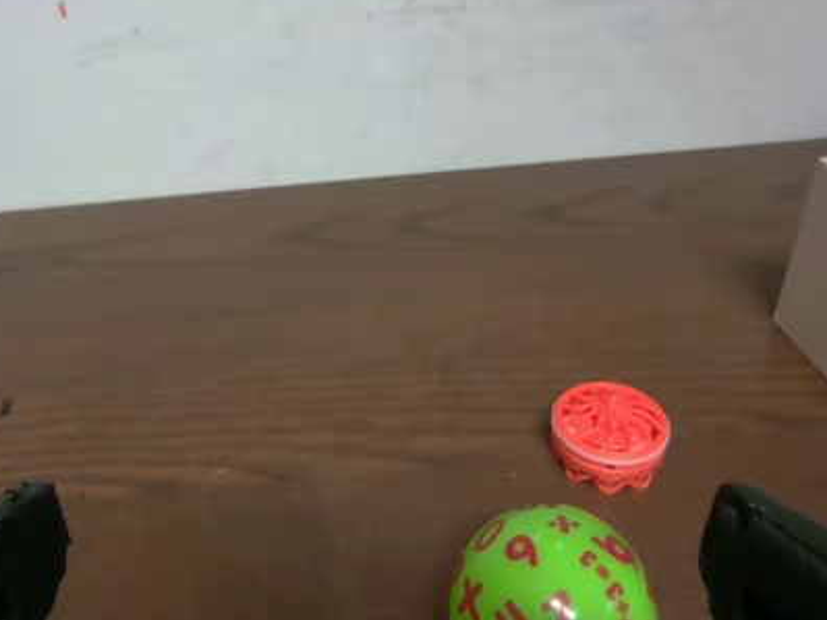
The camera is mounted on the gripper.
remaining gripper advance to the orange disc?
17.5cm.
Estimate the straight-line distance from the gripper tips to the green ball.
12.8cm.
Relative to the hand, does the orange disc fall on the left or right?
Right.
